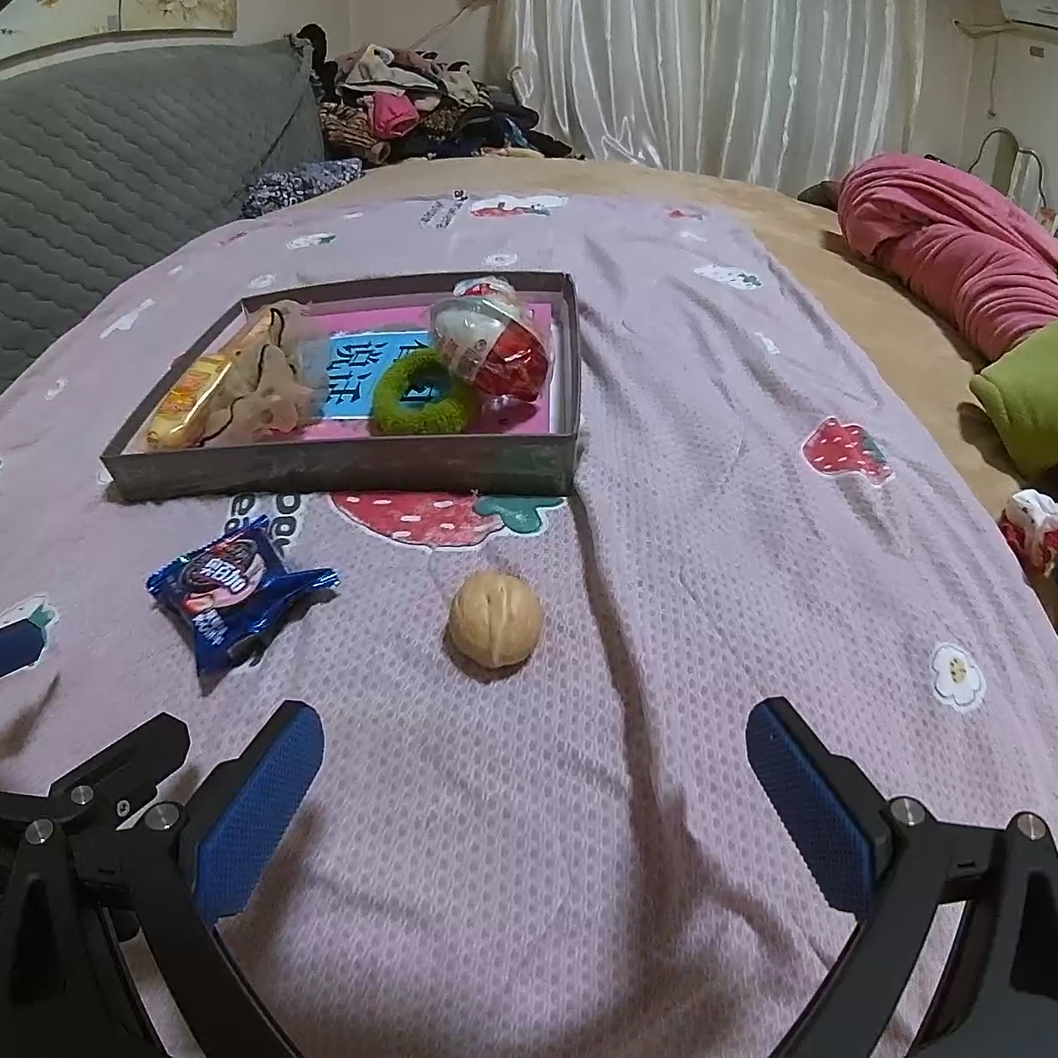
Is the walnut @ (494, 616) thinner than 7 cm across?
(1) Yes
(2) No
(1) Yes
does moving the tray @ (343, 467) to the walnut @ (494, 616) mean bringing it closer to the camera or farther from the camera?
(1) farther
(2) closer
(2) closer
Which horizontal direction must the tray @ (343, 467) itself travel to be centred in the picture?
(1) right
(2) left
(1) right
